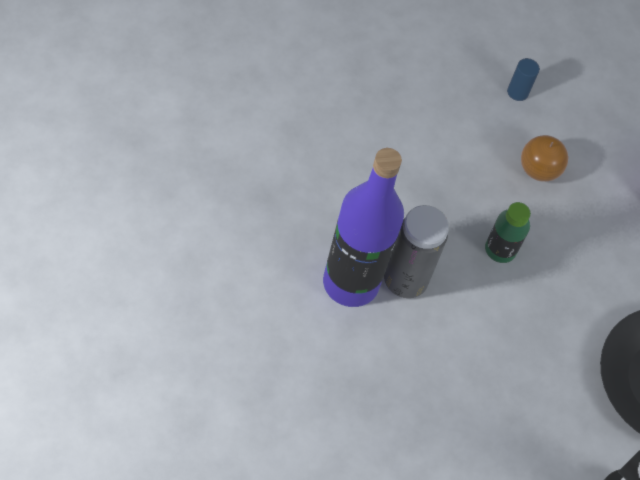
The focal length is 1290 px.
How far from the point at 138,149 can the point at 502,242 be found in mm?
510

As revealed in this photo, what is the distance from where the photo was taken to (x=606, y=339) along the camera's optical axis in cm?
168.6

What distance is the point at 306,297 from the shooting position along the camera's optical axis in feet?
5.54

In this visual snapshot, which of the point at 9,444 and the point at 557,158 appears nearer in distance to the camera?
the point at 9,444

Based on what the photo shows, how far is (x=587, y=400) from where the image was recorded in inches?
65.48

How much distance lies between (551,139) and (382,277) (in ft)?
1.09

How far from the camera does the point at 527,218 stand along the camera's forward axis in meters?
1.67

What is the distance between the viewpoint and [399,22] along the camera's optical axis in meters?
1.93

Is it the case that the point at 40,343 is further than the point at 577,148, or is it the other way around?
the point at 577,148

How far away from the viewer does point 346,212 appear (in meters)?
1.53

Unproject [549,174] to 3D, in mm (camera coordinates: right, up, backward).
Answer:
(317, 90, -1781)

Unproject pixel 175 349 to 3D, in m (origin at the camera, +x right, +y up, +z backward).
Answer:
(-0.182, -0.138, -1.630)

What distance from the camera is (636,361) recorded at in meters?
1.70

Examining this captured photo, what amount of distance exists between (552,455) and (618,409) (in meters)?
0.10

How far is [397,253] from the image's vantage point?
5.339 ft

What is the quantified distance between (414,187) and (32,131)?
0.53m

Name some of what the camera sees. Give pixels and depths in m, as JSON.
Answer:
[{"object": "jar", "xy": [416, 251], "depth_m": 1.590}, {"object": "bottle", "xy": [365, 234], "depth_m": 1.525}]

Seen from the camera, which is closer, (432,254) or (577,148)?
(432,254)
